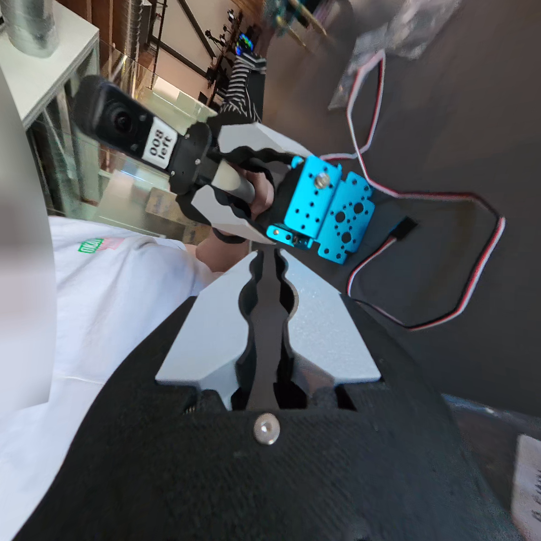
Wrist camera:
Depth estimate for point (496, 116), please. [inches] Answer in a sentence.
I'd estimate 4.4 inches.
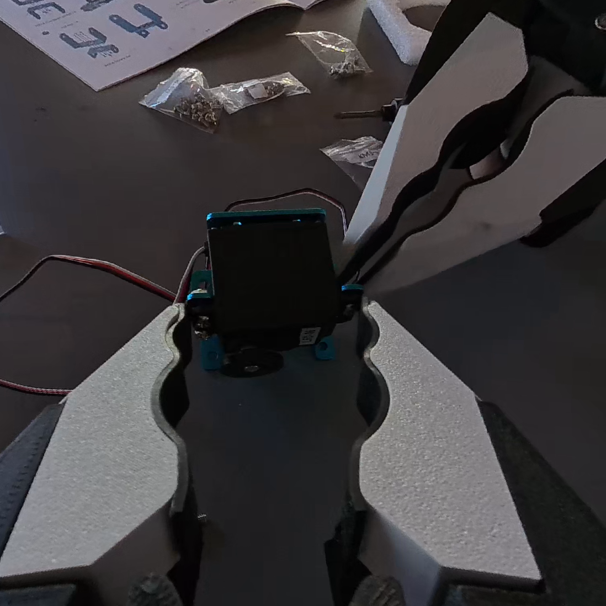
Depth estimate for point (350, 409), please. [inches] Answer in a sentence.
I'd estimate 7.2 inches.
